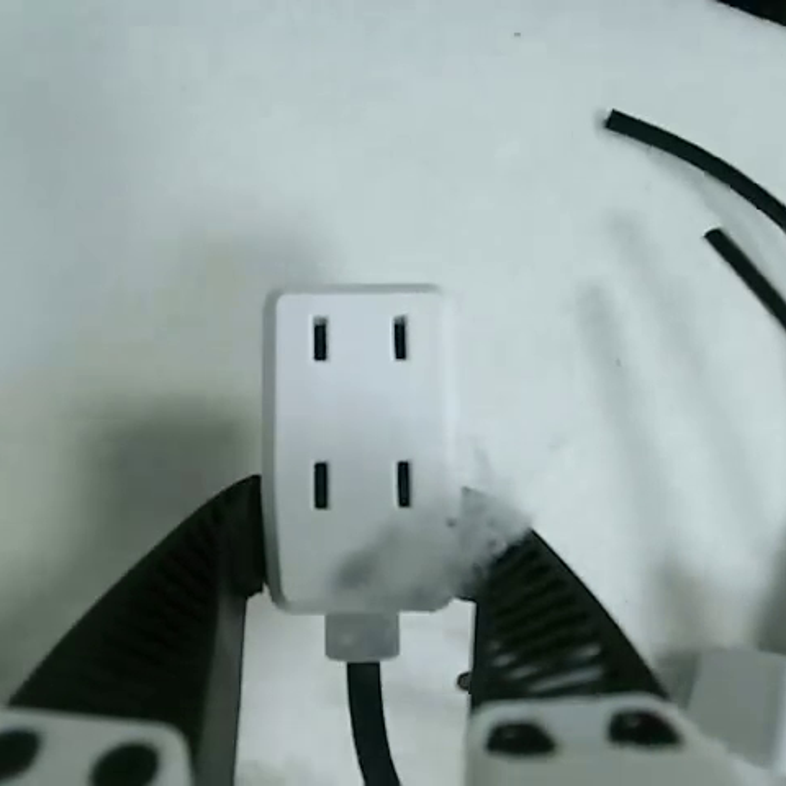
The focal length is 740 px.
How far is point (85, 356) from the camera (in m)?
0.174
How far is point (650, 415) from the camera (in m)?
0.184
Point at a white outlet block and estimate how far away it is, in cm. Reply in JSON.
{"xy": [357, 482], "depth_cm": 11.3}
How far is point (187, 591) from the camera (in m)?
0.101
